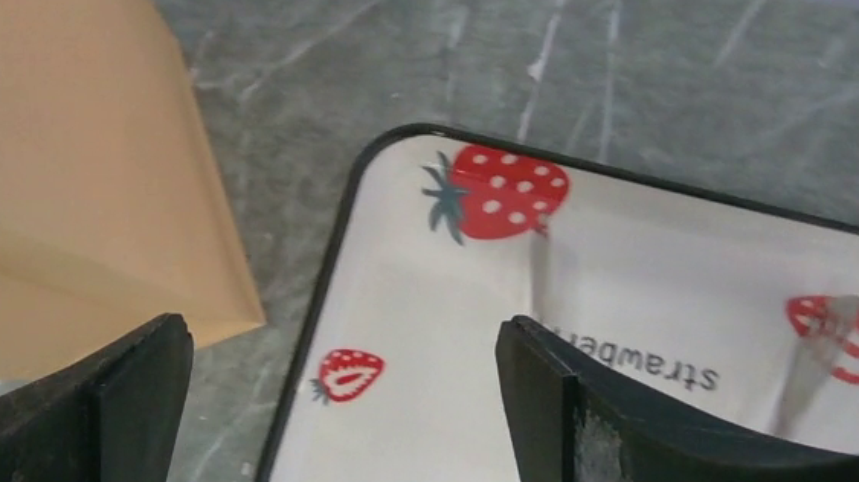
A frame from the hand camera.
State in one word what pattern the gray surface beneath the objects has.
Marble
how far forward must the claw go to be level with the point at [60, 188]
about 2.9 in
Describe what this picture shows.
Two dark gripper fingers are over a white mat with a black edge and red strawberry prints, with a plain tan object at the left on a gray, marble-patterned surface.
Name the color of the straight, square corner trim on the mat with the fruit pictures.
The trim is black, but the corner is rounded.
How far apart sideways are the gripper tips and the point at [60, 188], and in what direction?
3.8 in to the left
